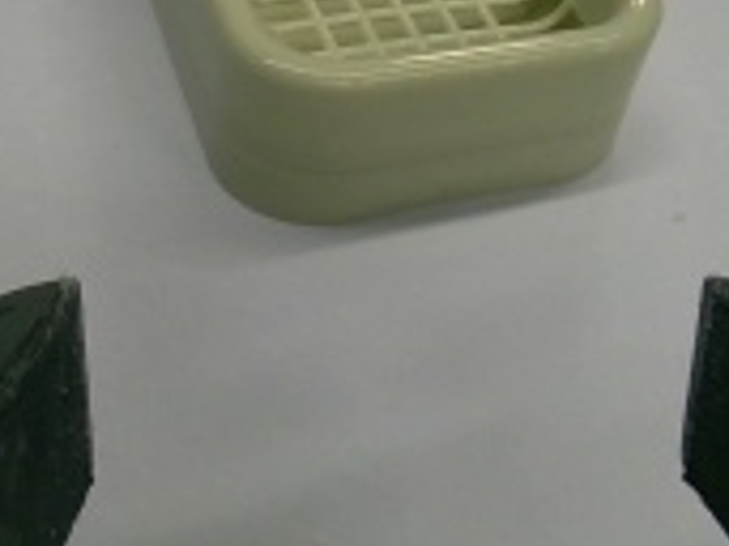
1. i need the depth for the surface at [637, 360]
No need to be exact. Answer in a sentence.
That's 17 cm.
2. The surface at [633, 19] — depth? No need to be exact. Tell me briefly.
Close to 17 cm.
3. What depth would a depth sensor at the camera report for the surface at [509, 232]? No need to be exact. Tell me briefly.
Roughly 18 cm from the viewpoint.
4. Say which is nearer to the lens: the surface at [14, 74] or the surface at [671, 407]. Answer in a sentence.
The nearer one is the surface at [671, 407].
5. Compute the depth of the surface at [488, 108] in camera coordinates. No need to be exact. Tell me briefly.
Depth: 17 cm.
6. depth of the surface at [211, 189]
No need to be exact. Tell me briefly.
18 cm.
